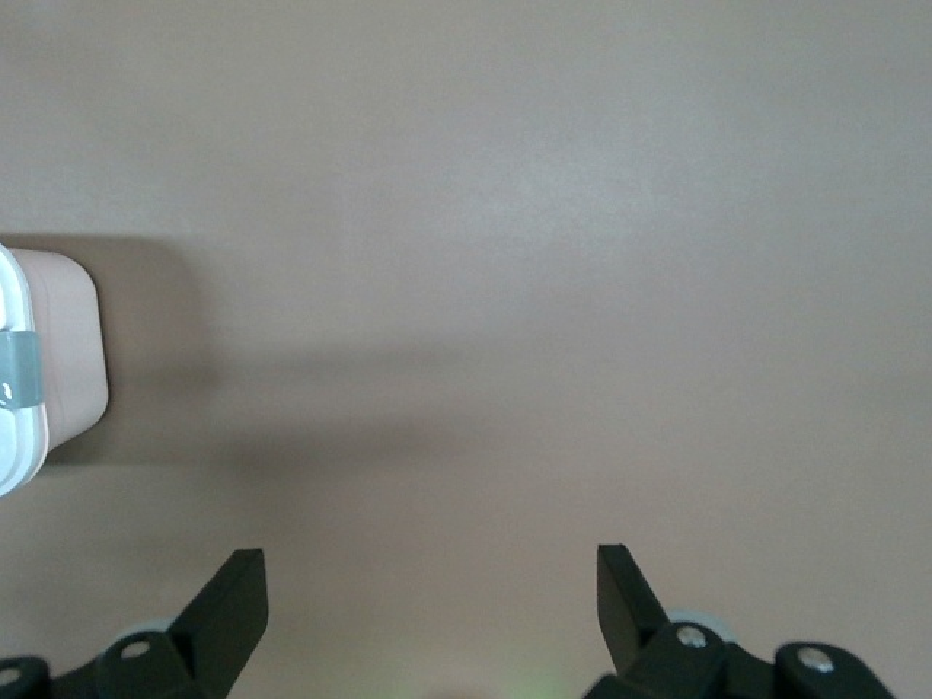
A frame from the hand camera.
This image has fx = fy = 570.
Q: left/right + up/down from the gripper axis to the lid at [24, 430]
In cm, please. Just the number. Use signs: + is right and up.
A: -33.2, -3.2
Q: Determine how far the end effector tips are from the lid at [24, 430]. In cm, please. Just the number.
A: 43.0
